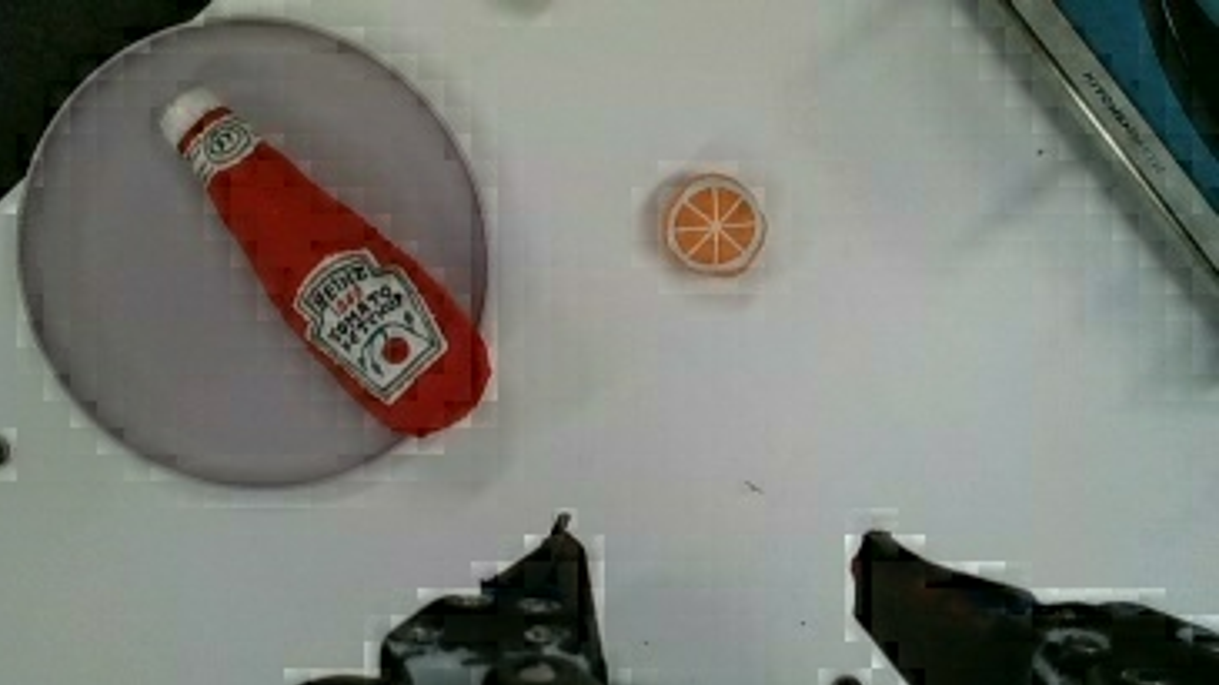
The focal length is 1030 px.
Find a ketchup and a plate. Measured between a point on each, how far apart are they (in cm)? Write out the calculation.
Ketchup: pixel (332, 292), depth ≈ 48.0 cm
Plate: pixel (135, 332), depth ≈ 52.4 cm
Offset across the image ≈ 10.9 cm
Depth offset = 52.4 - 48.0 = 4.4 cm
Straight-line distance = √(offset across the image² + depth offset²) = √(10.9² + 4.4²) = 11.8 cm
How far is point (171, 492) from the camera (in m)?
0.542
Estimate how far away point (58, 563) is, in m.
0.537
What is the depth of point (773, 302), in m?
0.557
